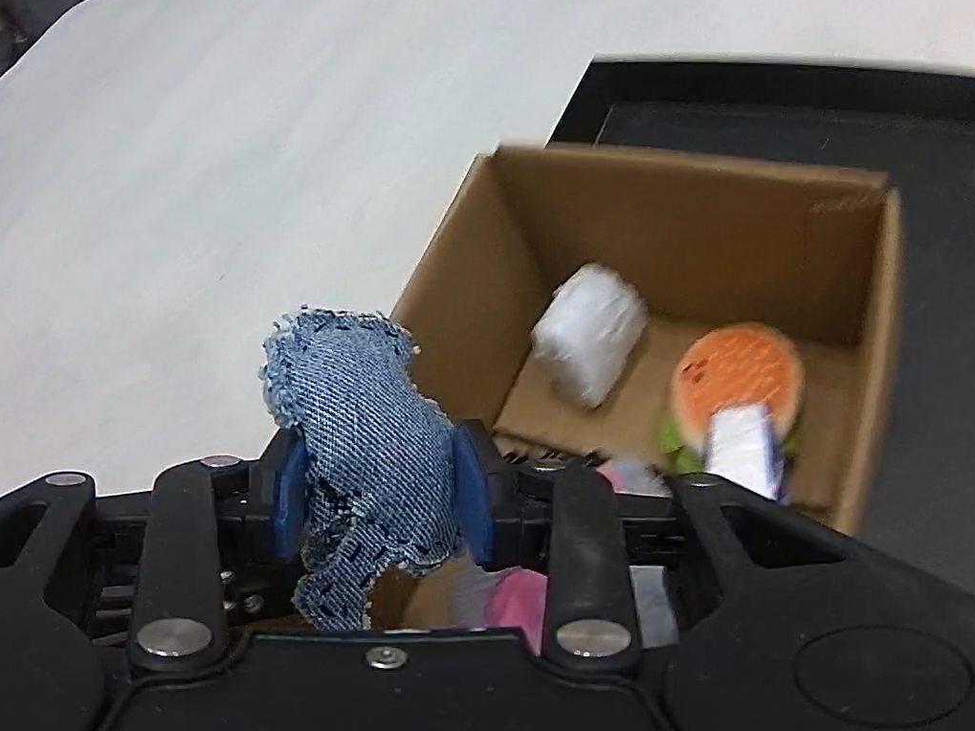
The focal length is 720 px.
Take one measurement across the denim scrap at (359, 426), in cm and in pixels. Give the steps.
Actual size ~ 4.8 cm
Opposite edges: (342, 312), (382, 573)
Apparent size = sqrt((382 - 342)**2 + (573 - 312)**2) = 264 px
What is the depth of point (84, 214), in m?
0.640
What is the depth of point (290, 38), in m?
0.675
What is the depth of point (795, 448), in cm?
22.3
